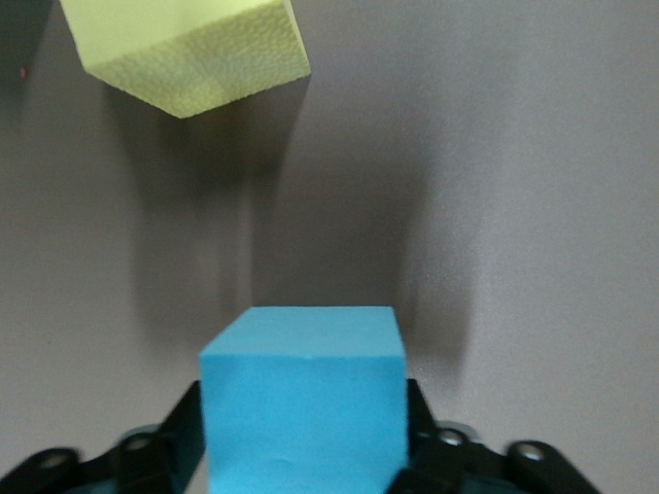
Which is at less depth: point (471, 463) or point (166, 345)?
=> point (471, 463)
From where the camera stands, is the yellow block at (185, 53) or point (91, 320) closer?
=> yellow block at (185, 53)
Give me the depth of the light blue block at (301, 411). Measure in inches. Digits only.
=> 4.0
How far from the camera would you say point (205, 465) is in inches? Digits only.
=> 7.1
